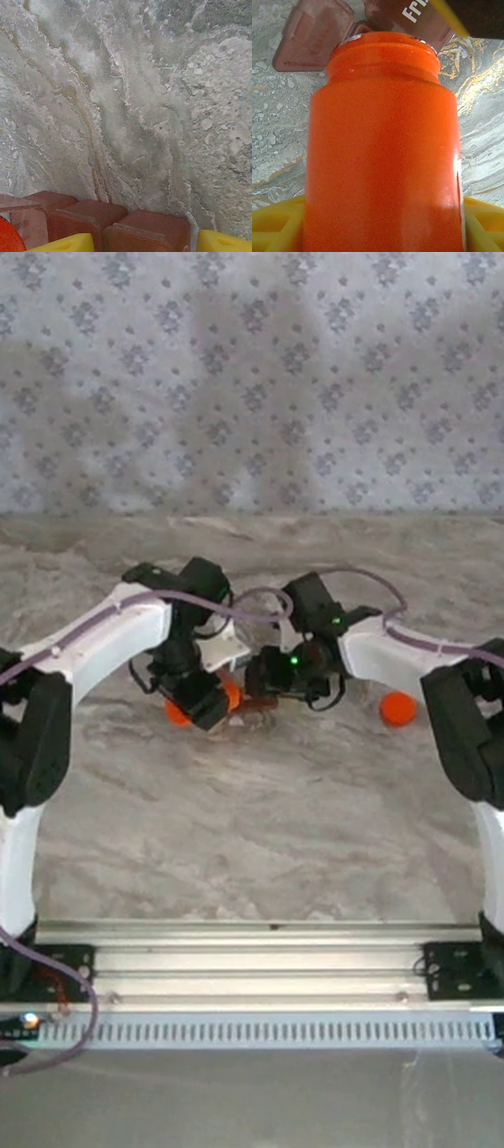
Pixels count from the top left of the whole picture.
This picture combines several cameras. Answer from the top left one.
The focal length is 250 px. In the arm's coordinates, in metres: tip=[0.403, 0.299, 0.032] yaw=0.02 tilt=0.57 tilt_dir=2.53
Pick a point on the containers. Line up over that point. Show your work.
Containers: at (146, 251)
Spot straight below the gripper: (145, 243)
Gap right in the image ~ 0.005 m
Gap up in the image ~ 0.003 m
Image right, in the arm's axes = (cos(yaw), sin(yaw)) = (cos(0.02), sin(0.02)) = (1.000, 0.020)
Image up, in the arm's axes = (-sin(yaw), cos(yaw)) = (-0.020, 1.000)
Move = gap right * image right + gap up * image up = 0.005 * (1.000, 0.020) + 0.003 * (-0.020, 1.000) = (0.005, 0.003) m
Goal = tip + move = (0.403, 0.299) + (0.005, 0.003) = (0.408, 0.302) m
Length of the move = sqrt(0.005**2 + 0.003**2) = 0.006 m
Lined up before the move (within 0.02 m)? 0.006 < 0.02, so yes
